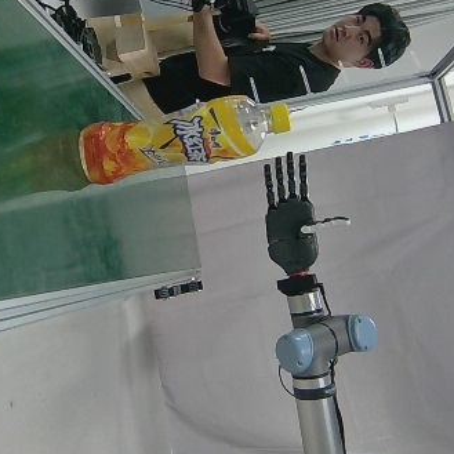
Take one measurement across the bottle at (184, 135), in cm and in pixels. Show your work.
Physical span ≈ 5.9 cm
Opposite edges: (180, 111), (190, 164)
Span in the image = √((190 - 180)² + (164 - 111)²) = 54 px
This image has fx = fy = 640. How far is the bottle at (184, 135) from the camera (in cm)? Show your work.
Distance from the camera = focal length × physical span / span in the image = 640 × 5.9 / 54 = 69.9 cm
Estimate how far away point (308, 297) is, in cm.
137.9
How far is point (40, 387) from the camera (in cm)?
95.5
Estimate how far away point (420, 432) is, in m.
1.628
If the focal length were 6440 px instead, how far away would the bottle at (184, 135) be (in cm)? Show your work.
Distance from the camera = focal length × physical span / span in the image = 6440 × 5.9 / 54 = 703.6 cm
